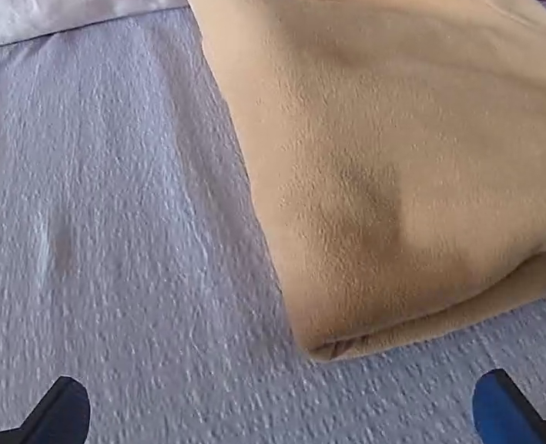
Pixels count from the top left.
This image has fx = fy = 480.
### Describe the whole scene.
A soft tan cloth item with a folded edge lies across the upper right, on top of a greyish-lilac sheet-like surface. A strip of whitish fabric runs along the top left edge. Two dark gripper tips show at the bottom left and bottom right corners, and neither is touching the tan cloth.

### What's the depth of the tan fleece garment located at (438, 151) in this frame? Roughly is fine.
Approx. 0.15 metres

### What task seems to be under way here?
Folding or handling cloth

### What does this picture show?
A folded piece of soft tan fabric lies on a greyish-lilac cloth surface, with two dark gripper tips at the bottom corners.

